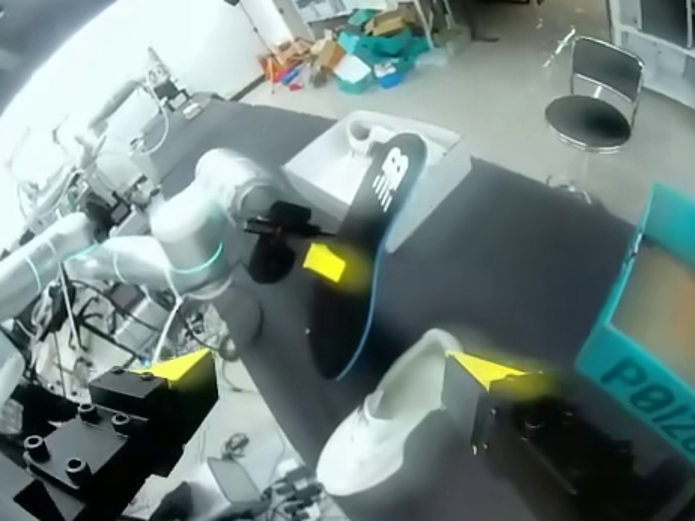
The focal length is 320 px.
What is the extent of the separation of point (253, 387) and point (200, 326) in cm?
63.4

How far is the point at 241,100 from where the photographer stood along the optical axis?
4265 millimetres

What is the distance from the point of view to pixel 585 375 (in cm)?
35.4

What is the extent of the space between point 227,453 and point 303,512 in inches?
22.37

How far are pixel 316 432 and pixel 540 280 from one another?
0.458 m

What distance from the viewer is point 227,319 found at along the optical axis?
2.334 feet

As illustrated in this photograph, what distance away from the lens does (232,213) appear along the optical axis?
0.418 meters

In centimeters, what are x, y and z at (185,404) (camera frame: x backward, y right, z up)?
(-8.1, -4.8, -4.5)

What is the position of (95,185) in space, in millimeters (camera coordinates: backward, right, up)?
(-2867, -3030, 850)

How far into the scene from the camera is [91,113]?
96.2 cm

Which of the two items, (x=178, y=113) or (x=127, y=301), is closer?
(x=127, y=301)

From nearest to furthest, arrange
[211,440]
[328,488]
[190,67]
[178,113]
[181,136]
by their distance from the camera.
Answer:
[328,488] → [211,440] → [181,136] → [178,113] → [190,67]

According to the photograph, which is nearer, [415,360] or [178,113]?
[415,360]

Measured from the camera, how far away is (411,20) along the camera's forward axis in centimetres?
255.6

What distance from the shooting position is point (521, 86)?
2019 millimetres

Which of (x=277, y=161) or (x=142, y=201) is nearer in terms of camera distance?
(x=277, y=161)

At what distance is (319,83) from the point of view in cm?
351.5

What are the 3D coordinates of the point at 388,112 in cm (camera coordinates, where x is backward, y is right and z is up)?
(-249.8, 36.3, 126.0)

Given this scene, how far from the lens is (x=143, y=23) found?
271.5 cm

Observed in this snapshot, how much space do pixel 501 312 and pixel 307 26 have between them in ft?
16.841

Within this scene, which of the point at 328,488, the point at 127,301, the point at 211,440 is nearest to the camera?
the point at 328,488

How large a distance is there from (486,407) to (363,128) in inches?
31.72

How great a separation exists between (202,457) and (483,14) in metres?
5.638
